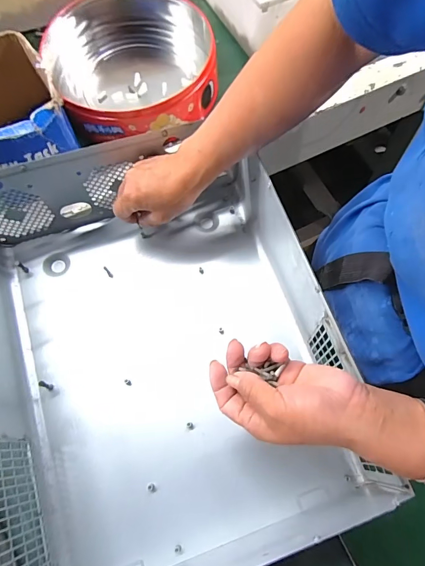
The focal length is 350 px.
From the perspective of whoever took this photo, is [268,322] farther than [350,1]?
Yes

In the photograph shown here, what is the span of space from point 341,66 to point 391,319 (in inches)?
8.56

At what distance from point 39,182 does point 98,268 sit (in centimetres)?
11.2

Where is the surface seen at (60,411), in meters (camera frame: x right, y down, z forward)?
(-0.167, 0.148, 0.398)

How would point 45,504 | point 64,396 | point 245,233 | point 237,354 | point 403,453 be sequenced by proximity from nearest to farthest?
1. point 403,453
2. point 237,354
3. point 45,504
4. point 64,396
5. point 245,233

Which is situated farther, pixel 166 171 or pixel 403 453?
pixel 166 171

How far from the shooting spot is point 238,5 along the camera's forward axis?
580 millimetres

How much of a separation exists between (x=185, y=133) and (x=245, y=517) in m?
0.422

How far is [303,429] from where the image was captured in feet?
0.770

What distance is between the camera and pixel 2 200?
0.435 m

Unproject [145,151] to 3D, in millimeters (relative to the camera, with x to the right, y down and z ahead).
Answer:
(-72, -142, 432)

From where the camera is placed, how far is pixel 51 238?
1.630ft

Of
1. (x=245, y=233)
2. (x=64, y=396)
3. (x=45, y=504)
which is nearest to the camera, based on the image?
(x=45, y=504)

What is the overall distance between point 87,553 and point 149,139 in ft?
1.419

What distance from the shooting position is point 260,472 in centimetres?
37.0

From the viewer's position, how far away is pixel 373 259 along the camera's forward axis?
1.039 feet

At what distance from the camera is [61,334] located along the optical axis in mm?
438

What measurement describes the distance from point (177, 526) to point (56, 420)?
0.175 m

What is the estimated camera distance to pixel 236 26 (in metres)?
0.622

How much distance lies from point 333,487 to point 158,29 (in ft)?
2.495

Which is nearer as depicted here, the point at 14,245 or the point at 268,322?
the point at 268,322

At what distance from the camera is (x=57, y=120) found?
463mm

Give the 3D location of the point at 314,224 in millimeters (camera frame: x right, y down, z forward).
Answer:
(343, -180, 1177)
